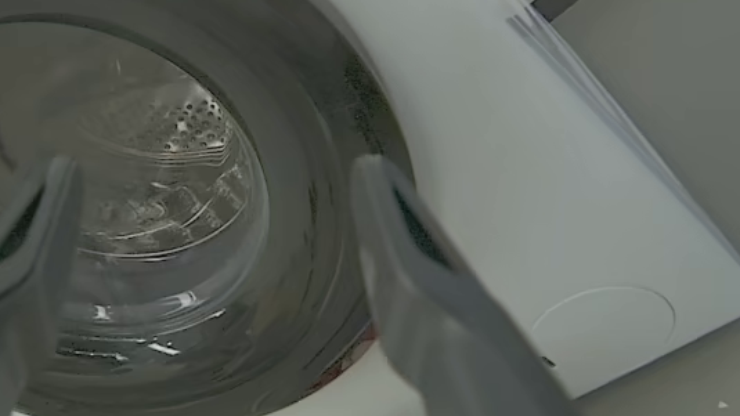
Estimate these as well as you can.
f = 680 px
Along the camera's viewing axis, the point at (220, 62) is 41 cm out.
From the viewpoint of this photo, the point at (701, 158) is 79 cm away.
In this image, the depth of the point at (671, 250) is roughly 58 cm.
Measured from the camera, the point at (141, 252) is 60 cm away.
From the look of it, the point at (248, 8) is 37 cm from the camera.
Along the camera's viewing axis, the point at (253, 144) is 46 cm out.
